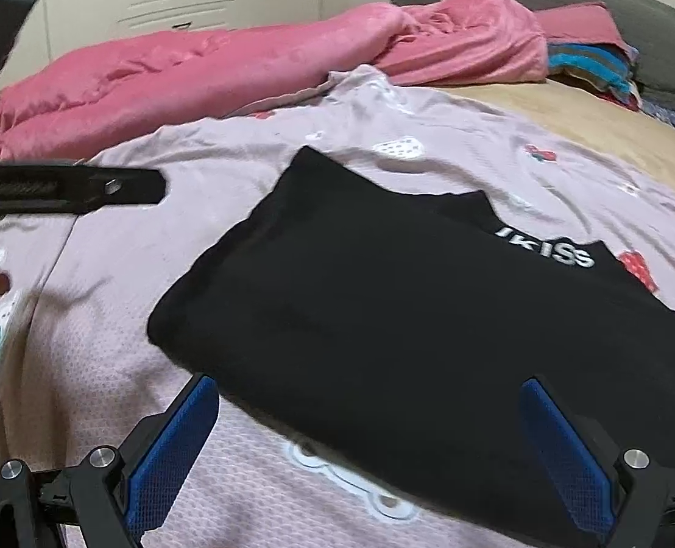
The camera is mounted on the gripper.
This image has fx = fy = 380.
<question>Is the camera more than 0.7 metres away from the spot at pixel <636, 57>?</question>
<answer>yep</answer>
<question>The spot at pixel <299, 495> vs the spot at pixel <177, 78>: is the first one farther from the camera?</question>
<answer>nope</answer>
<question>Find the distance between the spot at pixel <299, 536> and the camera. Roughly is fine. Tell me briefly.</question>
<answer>0.14 metres or so.</answer>
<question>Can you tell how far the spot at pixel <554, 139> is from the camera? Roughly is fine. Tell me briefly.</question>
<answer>0.53 metres.</answer>
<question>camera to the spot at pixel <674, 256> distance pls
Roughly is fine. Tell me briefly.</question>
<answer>Close to 0.29 metres.</answer>
